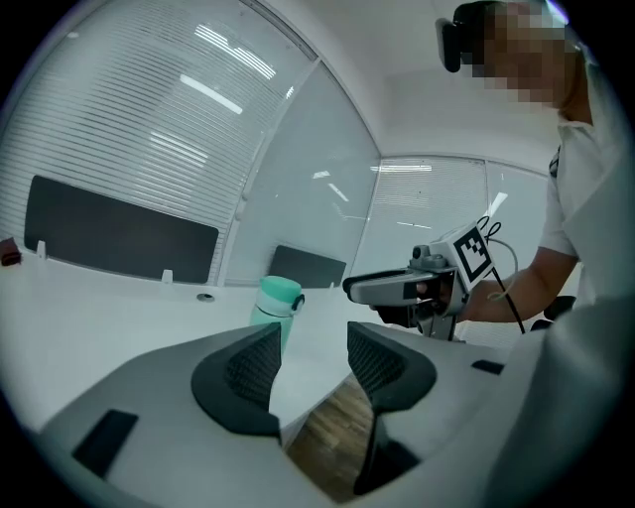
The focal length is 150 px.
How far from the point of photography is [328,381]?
288mm

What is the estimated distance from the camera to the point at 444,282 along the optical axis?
0.14 metres

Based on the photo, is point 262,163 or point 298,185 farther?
point 298,185

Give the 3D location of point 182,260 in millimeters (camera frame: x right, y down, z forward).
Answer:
(-509, 34, 453)

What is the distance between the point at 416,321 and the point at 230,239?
69.3 centimetres

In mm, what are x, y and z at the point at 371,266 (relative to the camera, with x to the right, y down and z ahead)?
(567, 156, 1496)

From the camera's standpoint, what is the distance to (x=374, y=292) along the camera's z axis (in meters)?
0.15

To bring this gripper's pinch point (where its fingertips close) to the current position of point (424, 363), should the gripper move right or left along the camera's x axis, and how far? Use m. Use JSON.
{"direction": "right", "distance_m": 0.033}

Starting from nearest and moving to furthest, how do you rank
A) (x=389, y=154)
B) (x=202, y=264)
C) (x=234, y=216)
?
(x=202, y=264), (x=234, y=216), (x=389, y=154)

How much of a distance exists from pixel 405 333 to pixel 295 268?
0.87 metres

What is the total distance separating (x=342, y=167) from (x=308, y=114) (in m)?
0.48

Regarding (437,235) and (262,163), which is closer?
(262,163)

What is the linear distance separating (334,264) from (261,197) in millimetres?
793

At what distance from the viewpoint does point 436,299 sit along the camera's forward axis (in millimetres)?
142

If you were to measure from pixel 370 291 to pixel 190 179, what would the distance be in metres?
0.69

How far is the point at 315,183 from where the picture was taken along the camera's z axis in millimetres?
923

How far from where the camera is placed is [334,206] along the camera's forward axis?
1.13 meters

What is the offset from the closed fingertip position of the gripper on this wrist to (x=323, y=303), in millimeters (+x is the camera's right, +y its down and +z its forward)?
(34, 257, 760)

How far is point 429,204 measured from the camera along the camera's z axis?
4.004 ft

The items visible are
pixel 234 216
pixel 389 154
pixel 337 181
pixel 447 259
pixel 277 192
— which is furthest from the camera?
pixel 389 154

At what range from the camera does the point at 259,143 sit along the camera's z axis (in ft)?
1.97

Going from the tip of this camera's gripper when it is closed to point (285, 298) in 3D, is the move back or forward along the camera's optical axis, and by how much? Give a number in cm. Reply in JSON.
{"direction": "forward", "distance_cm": 7.3}

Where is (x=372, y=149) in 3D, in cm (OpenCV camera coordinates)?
(61.4, -112.9, 141.0)

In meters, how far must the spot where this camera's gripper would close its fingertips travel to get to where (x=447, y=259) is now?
0.16

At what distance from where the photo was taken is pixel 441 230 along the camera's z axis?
3.718ft

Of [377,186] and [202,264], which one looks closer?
[202,264]

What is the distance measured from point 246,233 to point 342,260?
94.7cm
